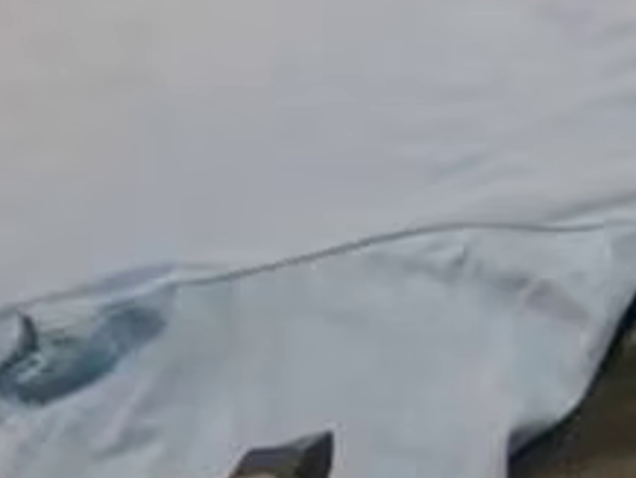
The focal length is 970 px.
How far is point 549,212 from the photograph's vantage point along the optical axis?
31.2 cm

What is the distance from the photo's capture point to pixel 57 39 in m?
0.476

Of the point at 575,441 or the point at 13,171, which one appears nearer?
the point at 575,441

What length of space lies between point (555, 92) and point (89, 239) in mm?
181

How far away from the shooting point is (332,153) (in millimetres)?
365

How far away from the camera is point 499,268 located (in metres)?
0.298

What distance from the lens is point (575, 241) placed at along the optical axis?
11.69 inches

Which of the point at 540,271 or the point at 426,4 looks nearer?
the point at 540,271

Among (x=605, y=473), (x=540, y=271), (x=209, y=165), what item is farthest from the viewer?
(x=209, y=165)

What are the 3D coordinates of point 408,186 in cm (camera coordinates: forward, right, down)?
(34.1, 3.3, -1.9)

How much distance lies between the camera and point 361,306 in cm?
30.7

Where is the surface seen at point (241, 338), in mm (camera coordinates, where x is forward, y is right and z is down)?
(311, -23, 31)

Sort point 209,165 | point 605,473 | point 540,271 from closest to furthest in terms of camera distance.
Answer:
point 605,473 → point 540,271 → point 209,165

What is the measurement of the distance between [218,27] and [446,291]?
0.204 metres

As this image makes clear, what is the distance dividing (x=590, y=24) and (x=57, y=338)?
0.236 meters

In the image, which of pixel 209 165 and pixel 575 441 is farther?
pixel 209 165

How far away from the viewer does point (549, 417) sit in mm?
261

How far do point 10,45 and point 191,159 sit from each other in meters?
0.150

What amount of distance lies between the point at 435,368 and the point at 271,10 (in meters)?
0.225

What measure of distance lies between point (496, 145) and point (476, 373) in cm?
10.3

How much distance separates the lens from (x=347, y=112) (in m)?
0.382

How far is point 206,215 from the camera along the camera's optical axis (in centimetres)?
35.7

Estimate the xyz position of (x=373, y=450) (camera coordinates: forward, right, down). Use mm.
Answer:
(270, 16, 59)
